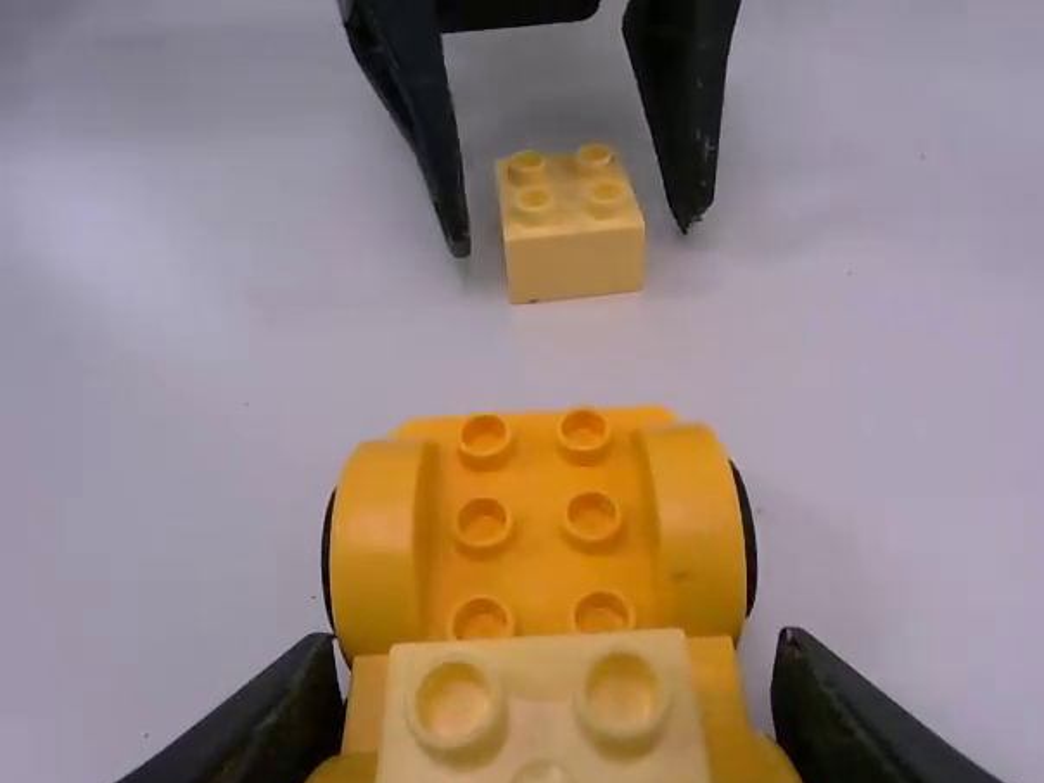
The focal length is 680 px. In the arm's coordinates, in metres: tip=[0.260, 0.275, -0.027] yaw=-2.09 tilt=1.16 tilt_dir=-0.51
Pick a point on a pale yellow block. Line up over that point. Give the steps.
Pale yellow block: at (543, 742)
Going straight down, the gripper lands at: (560, 671)
Gap right in the image ≈ -0.001 m
Gap up in the image ≈ -0.017 m
Image right, in the arm's axes = (cos(yaw), sin(yaw)) = (cos(-2.09), sin(-2.09)) = (-0.496, -0.868)
Image up, in the arm's axes = (-sin(yaw), cos(yaw)) = (0.868, -0.496)
Move = gap right × image right + gap up × image up = -0.001 × (-0.496, -0.868) + (-0.017) × (0.868, -0.496) = (-0.014, 0.009) m
New position = tip + move = (0.260, 0.275) + (-0.014, 0.009) = (0.246, 0.284) m
Length of the move = √((-0.014)² + 0.009²) = 0.017 m
Already lined up (within 0.02 m)? 0.017 < 0.02, so yes
